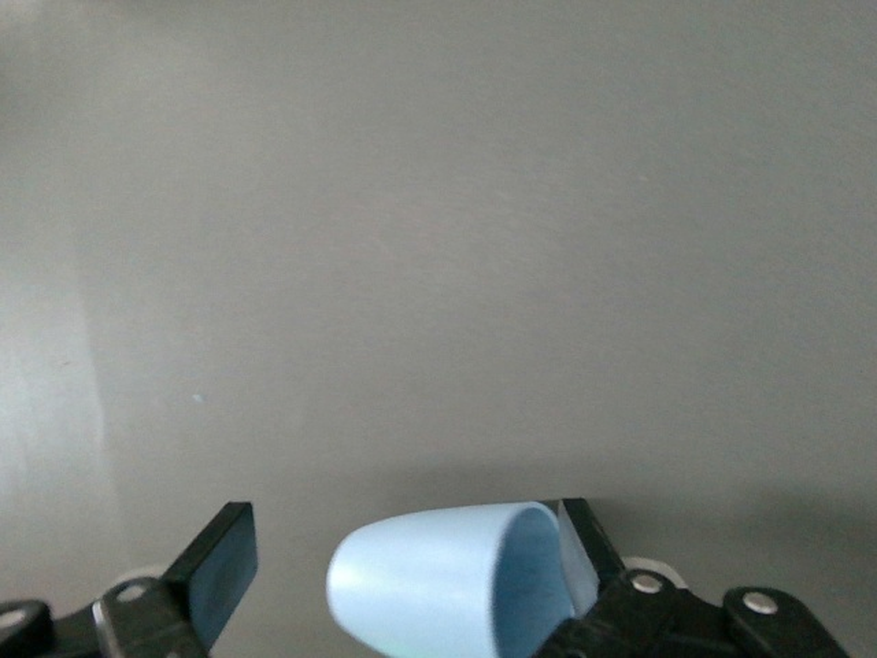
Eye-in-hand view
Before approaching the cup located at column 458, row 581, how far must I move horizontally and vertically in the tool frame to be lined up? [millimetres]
right by 17 millimetres, down by 43 millimetres

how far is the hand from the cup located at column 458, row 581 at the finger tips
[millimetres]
67 millimetres

